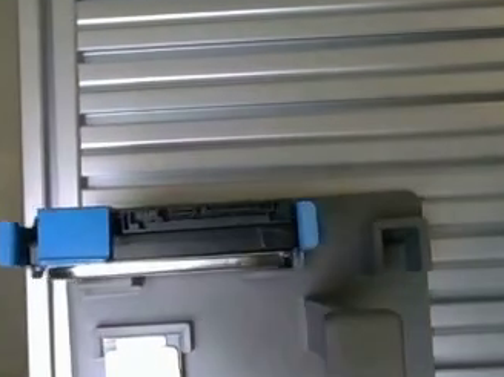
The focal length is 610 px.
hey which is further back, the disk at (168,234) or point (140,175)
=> point (140,175)
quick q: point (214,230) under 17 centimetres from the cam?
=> nope
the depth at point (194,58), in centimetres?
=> about 38.7 centimetres
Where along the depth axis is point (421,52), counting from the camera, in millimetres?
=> about 392 millimetres
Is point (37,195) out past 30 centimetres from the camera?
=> yep
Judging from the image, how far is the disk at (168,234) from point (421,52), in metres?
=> about 0.242 metres
